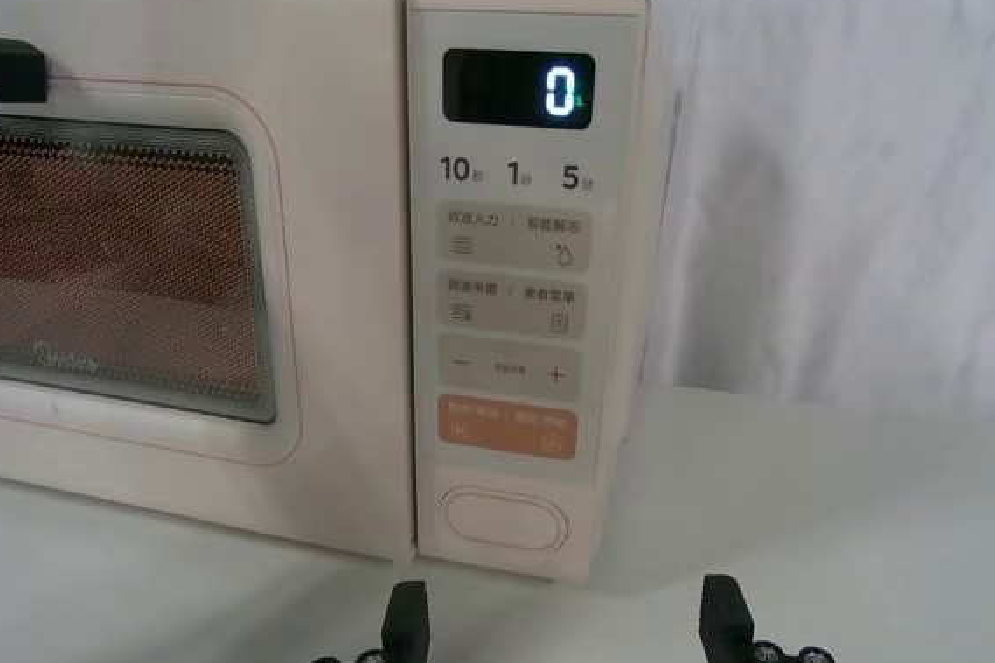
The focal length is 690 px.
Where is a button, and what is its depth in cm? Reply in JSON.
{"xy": [502, 518], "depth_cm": 30.4}
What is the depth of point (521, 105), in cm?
23.5
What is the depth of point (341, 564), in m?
0.33
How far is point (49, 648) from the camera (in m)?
0.28
